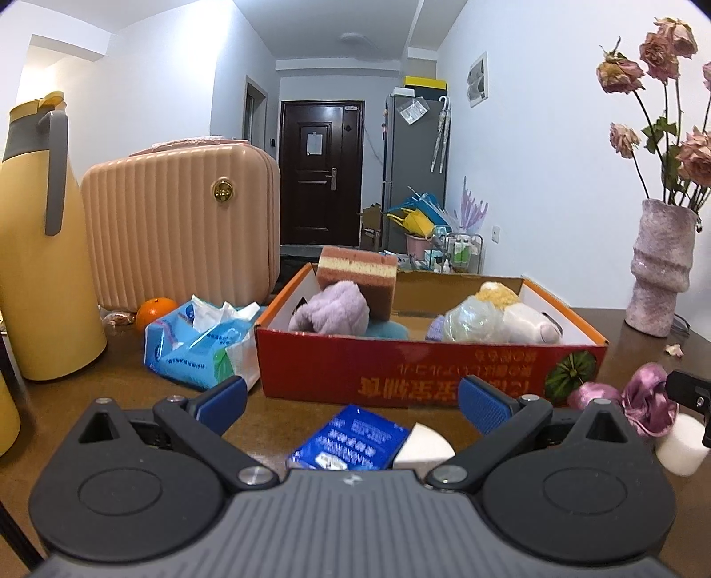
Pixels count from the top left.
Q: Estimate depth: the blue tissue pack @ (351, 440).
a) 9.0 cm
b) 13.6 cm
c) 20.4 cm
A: c
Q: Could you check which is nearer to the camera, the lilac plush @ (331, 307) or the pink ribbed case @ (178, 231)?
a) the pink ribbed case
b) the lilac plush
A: b
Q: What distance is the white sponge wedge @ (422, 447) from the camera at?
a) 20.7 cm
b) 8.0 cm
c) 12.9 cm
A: a
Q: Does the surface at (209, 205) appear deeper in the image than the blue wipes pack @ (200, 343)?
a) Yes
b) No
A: a
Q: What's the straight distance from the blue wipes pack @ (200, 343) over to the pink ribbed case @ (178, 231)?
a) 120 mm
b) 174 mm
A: b
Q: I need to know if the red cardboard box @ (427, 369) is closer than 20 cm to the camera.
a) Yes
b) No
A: b
